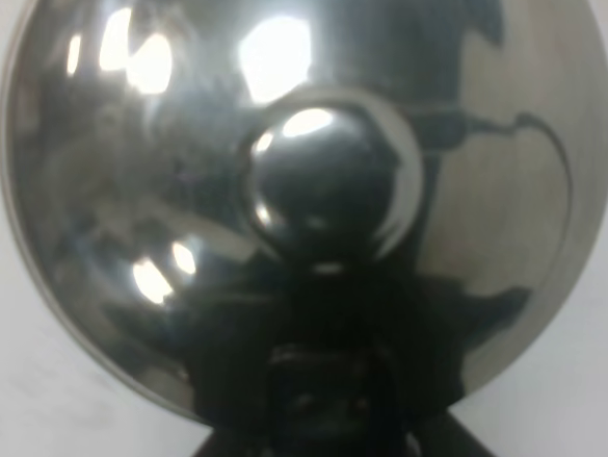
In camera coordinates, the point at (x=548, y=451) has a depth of 0.352 m.
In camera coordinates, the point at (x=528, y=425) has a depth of 0.348 m.
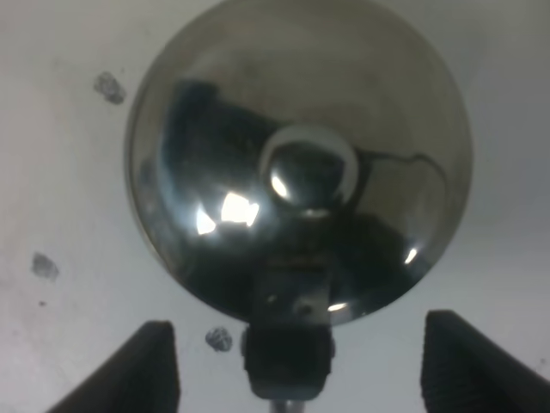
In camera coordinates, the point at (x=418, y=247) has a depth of 0.105 m.
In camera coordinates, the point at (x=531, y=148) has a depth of 0.201 m.
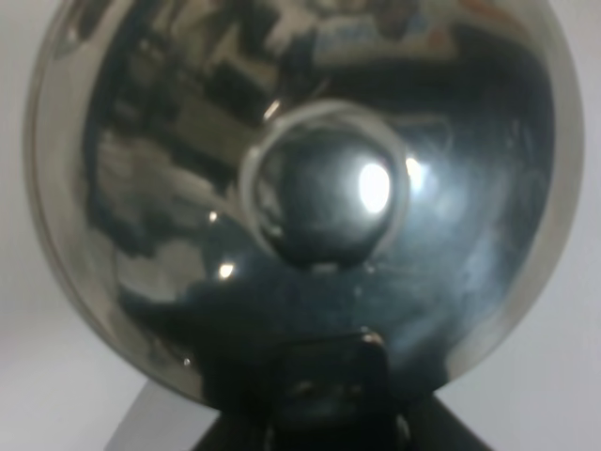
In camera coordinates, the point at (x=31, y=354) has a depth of 0.237 m.
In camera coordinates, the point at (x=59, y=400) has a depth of 0.271 m.
